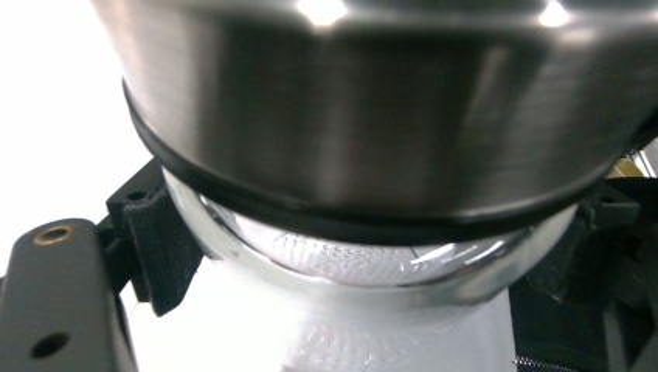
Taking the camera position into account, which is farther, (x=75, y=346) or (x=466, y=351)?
(x=466, y=351)

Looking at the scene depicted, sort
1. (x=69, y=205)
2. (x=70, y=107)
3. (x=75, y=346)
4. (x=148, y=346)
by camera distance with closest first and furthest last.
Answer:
(x=75, y=346) → (x=148, y=346) → (x=69, y=205) → (x=70, y=107)

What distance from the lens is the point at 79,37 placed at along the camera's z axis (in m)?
0.334

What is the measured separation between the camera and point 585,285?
7.8cm

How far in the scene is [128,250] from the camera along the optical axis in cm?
7.7

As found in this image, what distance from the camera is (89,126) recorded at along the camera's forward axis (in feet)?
0.835

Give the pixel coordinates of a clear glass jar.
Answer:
(256, 250)

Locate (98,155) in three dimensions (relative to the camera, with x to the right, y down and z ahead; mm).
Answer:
(-164, -22, 238)

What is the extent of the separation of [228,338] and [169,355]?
0.094 feet

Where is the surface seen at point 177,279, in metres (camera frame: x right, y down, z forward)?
(-0.038, 0.024, 0.084)

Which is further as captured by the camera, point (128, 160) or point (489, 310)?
point (128, 160)

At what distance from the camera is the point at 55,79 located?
0.286 metres

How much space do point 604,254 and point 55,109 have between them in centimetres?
34.3

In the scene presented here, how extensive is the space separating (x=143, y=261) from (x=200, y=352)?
4.45 inches

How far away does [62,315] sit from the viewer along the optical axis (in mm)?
53

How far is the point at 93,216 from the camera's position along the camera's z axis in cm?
20.9

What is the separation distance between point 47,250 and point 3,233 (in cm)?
19.3

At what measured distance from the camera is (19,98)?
26.8 cm
